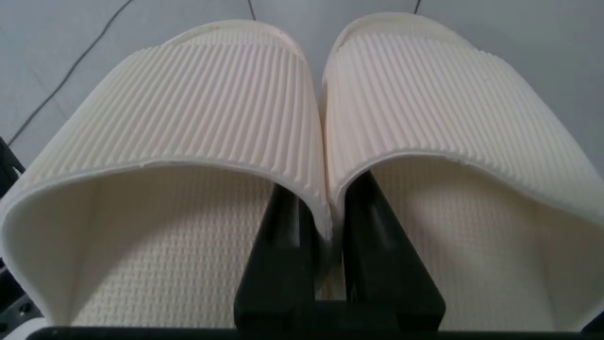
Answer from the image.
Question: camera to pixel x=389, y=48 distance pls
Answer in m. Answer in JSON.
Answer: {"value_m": 0.129}

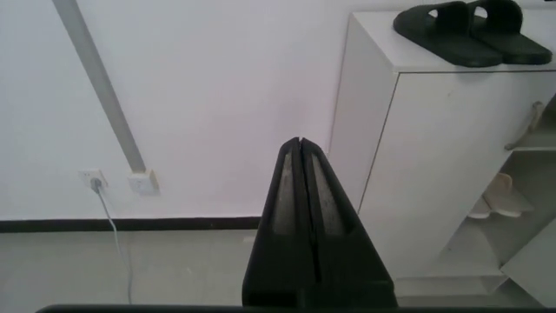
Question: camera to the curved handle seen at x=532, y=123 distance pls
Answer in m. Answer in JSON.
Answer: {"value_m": 0.354}

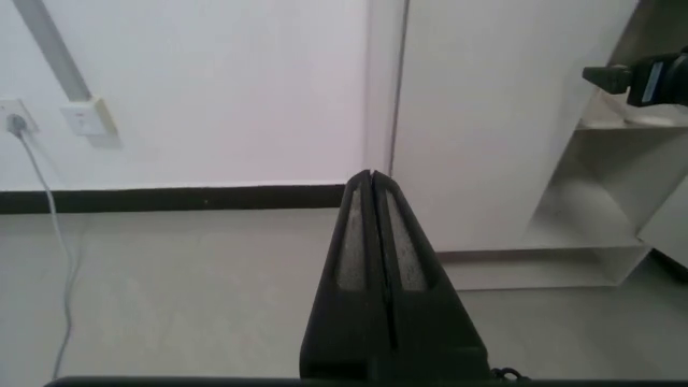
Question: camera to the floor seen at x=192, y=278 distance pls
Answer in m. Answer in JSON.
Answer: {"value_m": 0.604}

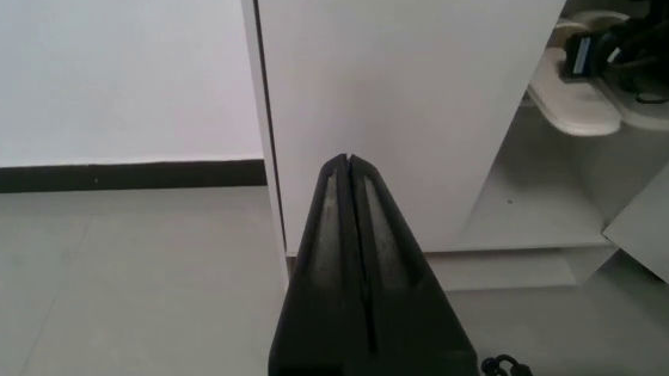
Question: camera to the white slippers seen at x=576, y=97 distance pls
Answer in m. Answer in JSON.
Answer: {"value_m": 0.325}

